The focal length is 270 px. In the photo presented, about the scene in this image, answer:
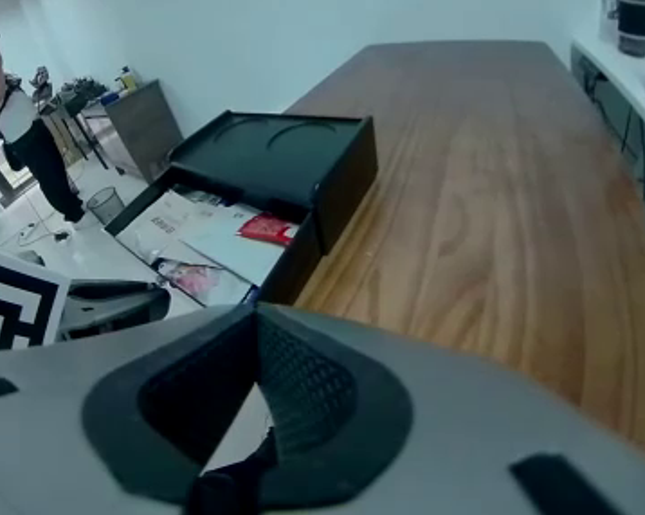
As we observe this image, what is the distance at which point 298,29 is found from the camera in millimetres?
823

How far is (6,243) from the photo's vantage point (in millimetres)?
1605

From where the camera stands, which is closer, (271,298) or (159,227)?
(271,298)

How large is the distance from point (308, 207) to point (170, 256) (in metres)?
0.148

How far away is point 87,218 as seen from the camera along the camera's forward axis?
1.679 metres

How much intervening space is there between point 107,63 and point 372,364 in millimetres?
2843

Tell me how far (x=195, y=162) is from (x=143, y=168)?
1864mm

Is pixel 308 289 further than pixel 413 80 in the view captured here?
No

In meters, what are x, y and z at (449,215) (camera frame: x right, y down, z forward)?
(0.130, -0.038, 0.276)

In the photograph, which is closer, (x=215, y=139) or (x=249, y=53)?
(x=215, y=139)

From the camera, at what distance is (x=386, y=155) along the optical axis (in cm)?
35.5

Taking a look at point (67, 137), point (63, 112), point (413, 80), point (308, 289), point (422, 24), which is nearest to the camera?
point (308, 289)

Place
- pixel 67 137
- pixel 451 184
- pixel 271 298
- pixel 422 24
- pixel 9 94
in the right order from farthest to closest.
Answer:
1. pixel 67 137
2. pixel 9 94
3. pixel 422 24
4. pixel 451 184
5. pixel 271 298

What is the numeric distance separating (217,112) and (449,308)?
5.455 ft

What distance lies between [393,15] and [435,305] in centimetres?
92.1

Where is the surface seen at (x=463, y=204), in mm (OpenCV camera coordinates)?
(149, -49, 280)

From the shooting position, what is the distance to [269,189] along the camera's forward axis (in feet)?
0.792

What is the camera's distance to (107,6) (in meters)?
0.981

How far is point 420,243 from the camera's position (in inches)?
10.28

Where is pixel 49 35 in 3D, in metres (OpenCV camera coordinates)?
(-3.208, -2.486, 1.470)

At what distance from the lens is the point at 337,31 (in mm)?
781

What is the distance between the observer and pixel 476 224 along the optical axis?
0.263 m

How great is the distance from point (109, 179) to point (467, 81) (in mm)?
2823
